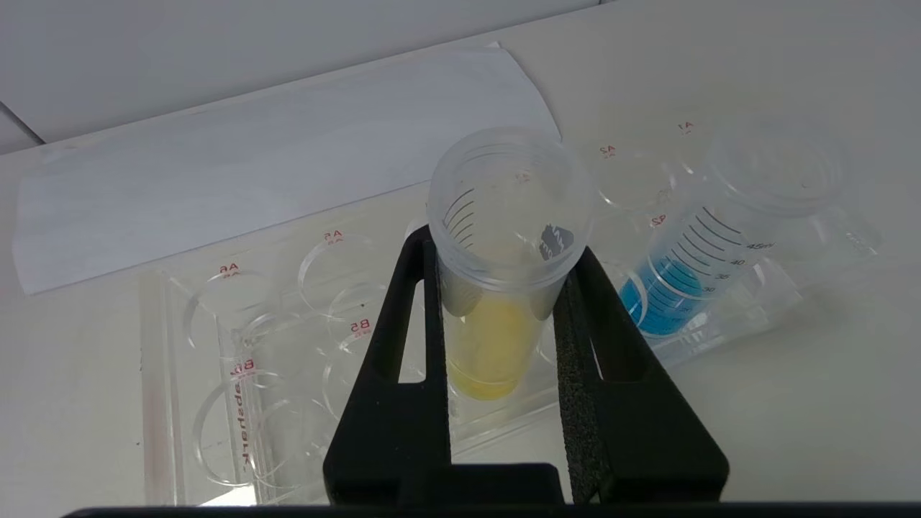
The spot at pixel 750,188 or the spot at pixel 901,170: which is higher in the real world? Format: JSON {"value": "spot at pixel 750,188"}
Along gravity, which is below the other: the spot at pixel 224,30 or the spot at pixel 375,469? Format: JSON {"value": "spot at pixel 224,30"}
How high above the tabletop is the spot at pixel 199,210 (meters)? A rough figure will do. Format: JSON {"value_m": 0.00}
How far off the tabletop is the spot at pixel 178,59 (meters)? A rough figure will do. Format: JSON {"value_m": 0.03}
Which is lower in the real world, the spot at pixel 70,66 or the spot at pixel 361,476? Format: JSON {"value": "spot at pixel 70,66"}
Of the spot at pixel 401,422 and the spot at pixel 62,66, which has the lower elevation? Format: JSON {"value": "spot at pixel 62,66"}
